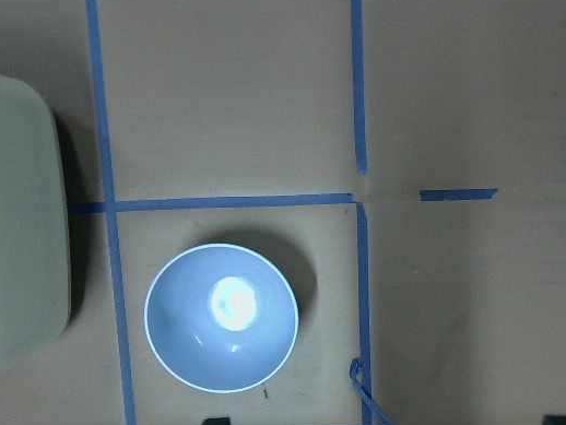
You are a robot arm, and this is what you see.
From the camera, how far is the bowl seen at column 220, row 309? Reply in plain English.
The bowl seen at column 220, row 309 appears at a camera distance of 49.2 cm.
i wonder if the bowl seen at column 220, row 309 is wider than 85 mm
yes
